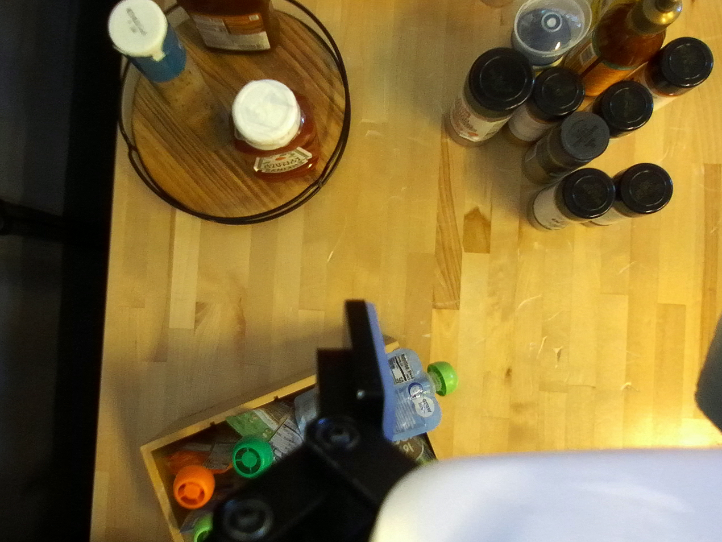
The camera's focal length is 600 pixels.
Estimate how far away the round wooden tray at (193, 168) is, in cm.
64.4
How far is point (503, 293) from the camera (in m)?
0.624
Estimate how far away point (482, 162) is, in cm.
63.0
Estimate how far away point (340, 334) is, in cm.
63.8
